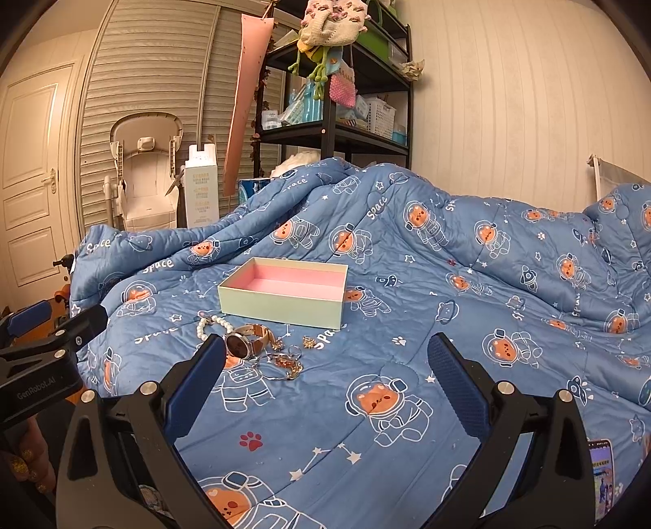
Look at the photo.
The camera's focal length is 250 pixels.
Between the spot at pixel (123, 311) and the spot at pixel (206, 384), the object deeper in the scene is the spot at pixel (123, 311).
Of the two, the spot at pixel (448, 117) and the spot at pixel (283, 56), the one nearest the camera is the spot at pixel (283, 56).
From where the picture was taken, the spot at pixel (190, 84) is about 121 centimeters away.
